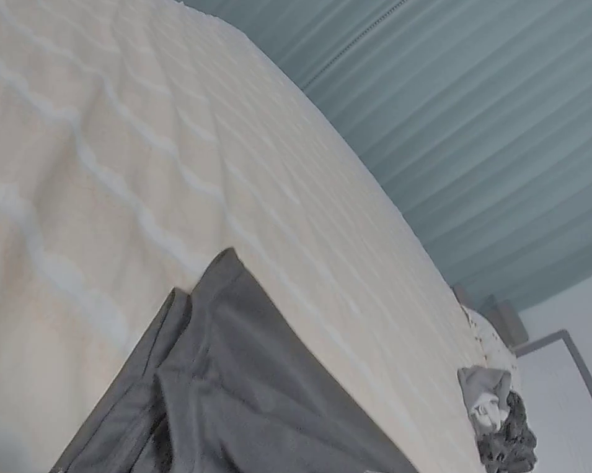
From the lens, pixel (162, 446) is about 0.104 m away.
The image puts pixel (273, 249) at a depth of 0.301 m.
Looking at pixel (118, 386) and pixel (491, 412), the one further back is pixel (491, 412).
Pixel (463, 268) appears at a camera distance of 1.854 m.
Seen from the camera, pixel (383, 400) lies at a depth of 0.317 m.
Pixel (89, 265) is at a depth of 0.140 m.
